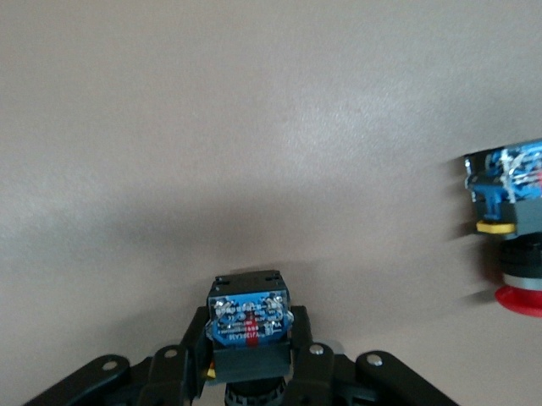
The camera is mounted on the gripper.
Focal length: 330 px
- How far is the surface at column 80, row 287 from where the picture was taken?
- approximately 170 millimetres
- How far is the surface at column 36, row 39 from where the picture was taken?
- approximately 159 millimetres
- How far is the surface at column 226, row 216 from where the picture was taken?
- approximately 166 millimetres
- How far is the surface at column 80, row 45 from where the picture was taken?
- approximately 159 millimetres
